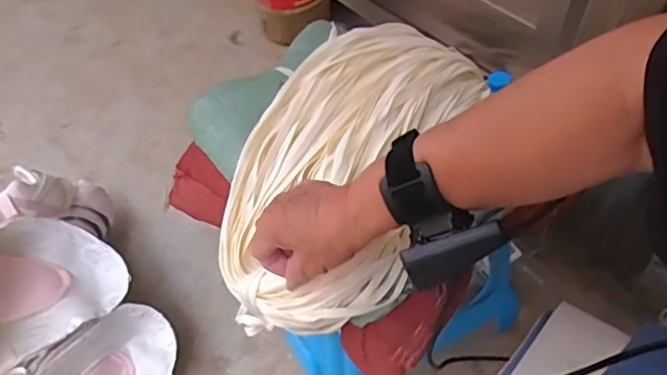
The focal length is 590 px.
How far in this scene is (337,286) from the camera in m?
0.489

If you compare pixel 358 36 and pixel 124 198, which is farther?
pixel 124 198

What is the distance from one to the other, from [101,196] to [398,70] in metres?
0.542

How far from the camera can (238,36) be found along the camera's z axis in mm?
1267

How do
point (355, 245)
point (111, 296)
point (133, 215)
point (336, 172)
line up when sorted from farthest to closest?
point (133, 215), point (111, 296), point (336, 172), point (355, 245)

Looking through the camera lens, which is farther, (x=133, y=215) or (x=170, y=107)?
(x=170, y=107)

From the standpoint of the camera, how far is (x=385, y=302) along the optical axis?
51.6cm

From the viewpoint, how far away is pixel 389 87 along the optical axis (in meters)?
0.588

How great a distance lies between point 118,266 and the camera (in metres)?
0.762

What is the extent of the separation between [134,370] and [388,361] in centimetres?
37.3

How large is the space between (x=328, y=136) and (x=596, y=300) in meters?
0.531

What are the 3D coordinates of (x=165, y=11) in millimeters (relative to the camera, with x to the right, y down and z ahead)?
(-375, -394, 1313)

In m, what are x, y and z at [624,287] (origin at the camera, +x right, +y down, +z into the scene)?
(0.435, 0.150, 0.880)

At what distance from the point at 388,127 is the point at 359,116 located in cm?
3.4

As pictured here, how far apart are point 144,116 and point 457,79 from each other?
2.259 ft

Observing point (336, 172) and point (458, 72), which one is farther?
point (458, 72)

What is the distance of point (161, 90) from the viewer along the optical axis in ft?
3.736

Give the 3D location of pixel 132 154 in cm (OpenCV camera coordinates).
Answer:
(-37.0, -6.1, 108.4)

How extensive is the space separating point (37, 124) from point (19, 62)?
204 millimetres

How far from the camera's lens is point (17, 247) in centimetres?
70.9

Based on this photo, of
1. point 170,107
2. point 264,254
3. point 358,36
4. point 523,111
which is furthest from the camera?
point 170,107

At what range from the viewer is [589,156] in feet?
1.071

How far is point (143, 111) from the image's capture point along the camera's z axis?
1.123m
